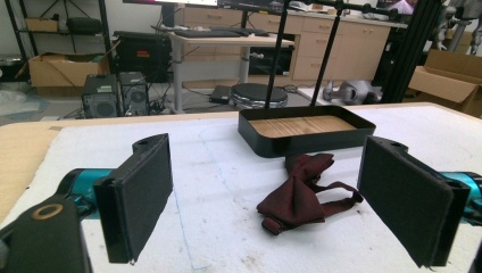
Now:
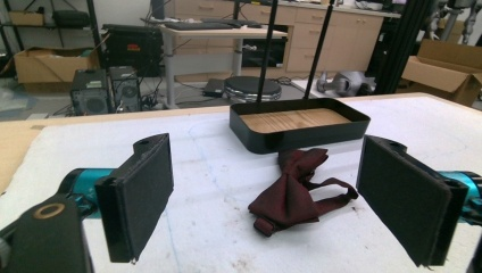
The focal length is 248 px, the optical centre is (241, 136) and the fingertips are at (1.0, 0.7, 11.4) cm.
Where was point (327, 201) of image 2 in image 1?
[333, 204]
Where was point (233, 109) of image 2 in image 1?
[242, 115]
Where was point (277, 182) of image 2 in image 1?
[285, 184]
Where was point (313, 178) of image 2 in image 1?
[319, 181]
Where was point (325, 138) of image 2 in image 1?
[331, 144]
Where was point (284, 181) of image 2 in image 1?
[291, 183]
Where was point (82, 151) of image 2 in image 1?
[98, 152]
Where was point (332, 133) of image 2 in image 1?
[338, 139]
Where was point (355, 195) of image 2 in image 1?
[360, 198]
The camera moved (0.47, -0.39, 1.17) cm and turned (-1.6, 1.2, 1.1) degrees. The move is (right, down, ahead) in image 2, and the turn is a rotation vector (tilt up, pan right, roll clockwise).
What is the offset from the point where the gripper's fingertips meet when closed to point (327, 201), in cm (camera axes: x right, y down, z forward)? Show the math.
In image 1: (333, 204)
Lens distortion: small
Corrected for the turn = (333, 204) rotated by (1.6, -1.2, -1.1) degrees = (328, 194)
Disparity in y = 194 - 201 = -7 px, too small to triangulate
Depth ≈ 23.6 cm
Right of the camera ≈ 8.3 cm
Down from the camera ≈ 6.3 cm
Offset = (right, down, depth) - fingertips = (8.3, 6.3, 23.6) - (1.0, 0.7, 11.4) = (7.3, 5.6, 12.2) cm
Between the fingers? no
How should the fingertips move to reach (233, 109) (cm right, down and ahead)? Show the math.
In image 1: (242, 115)
Lens distortion: small
Corrected for the turn = (242, 115) rotated by (1.6, -1.2, -1.1) degrees = (236, 108)
Disparity in x = 236 - 233 = 3 px, too small to triangulate
Depth ≈ 37.1 cm
Right of the camera = (x - centre x) × depth / focal length = (233 - 241) × 37.1 / 248 = -1.2 cm
Down from the camera = (y - centre y) × depth / focal length = (109 - 136) × 37.1 / 248 = -4.0 cm
Offset = (right, down, depth) - fingertips = (-1.2, -4.0, 37.1) - (1.0, 0.7, 11.4) = (-2.2, -4.7, 25.7) cm
Between the fingers? no
